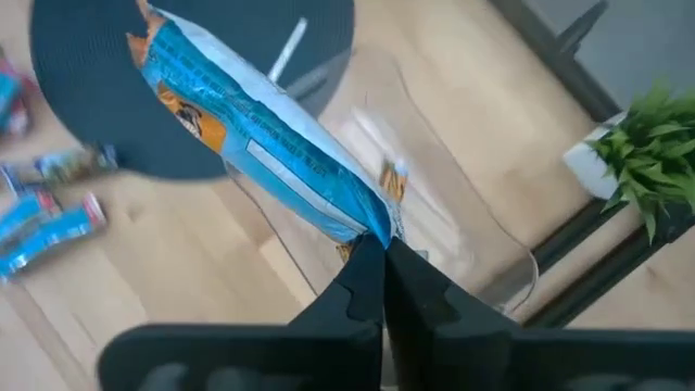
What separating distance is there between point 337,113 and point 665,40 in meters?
0.380

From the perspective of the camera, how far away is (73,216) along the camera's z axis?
0.381 metres

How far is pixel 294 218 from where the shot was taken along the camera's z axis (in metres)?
0.395

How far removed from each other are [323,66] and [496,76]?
0.658 feet

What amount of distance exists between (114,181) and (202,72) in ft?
1.216

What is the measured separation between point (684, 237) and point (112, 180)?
63.4cm

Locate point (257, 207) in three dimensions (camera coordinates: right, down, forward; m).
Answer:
(-0.102, 0.015, 0.396)

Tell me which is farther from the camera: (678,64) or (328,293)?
(678,64)

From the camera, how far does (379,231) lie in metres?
0.102

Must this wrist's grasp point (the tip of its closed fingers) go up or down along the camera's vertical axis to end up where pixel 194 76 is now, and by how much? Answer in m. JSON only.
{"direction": "up", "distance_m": 0.055}

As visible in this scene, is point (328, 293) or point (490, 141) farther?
point (490, 141)

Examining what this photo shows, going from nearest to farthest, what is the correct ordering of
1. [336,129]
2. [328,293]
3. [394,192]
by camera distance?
[328,293]
[394,192]
[336,129]

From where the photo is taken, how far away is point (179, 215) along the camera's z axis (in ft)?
1.305

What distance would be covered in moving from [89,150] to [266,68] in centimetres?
21.4

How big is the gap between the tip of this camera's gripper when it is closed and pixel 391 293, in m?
0.024

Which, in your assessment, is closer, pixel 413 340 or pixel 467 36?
pixel 413 340

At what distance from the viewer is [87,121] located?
404mm

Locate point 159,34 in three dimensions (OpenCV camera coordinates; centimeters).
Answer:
(-5.9, -5.0, 10.9)

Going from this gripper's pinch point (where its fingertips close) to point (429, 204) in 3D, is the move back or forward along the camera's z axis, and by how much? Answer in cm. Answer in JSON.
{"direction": "forward", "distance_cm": 28.4}

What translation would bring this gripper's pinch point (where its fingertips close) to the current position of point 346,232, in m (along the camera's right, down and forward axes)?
(-0.011, -0.006, 0.001)

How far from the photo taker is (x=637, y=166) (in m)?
0.285

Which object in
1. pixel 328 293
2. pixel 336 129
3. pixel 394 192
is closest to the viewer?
pixel 328 293

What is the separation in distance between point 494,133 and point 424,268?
364 millimetres

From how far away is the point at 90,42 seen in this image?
40.9 centimetres

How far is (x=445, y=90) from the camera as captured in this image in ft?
1.316

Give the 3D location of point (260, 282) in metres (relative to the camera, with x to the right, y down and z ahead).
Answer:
(-0.098, 0.099, 0.391)

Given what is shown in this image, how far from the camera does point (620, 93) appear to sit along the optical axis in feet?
1.246
